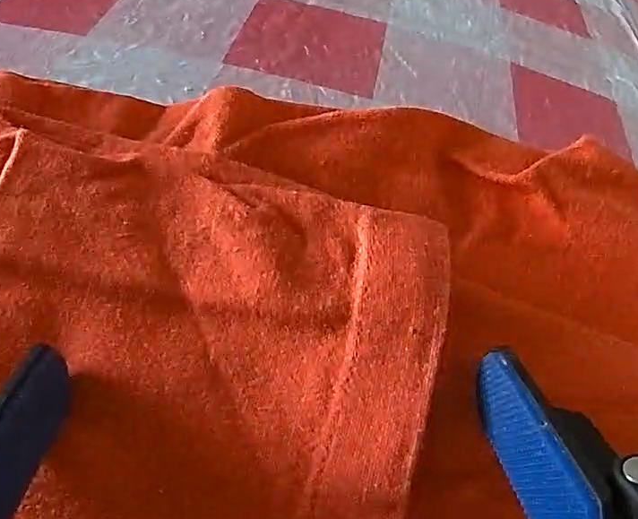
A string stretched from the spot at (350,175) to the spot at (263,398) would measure 6.6 cm.
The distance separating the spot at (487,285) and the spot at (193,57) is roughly 13.0 cm.
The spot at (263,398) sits 11.0 cm from the camera.
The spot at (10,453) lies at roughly 8.0 cm from the camera.
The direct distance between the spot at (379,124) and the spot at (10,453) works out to 12.7 cm.
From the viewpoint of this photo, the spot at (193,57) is 19.0 cm away.
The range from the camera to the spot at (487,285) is 13.9 cm.
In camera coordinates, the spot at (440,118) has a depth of 16.3 cm.
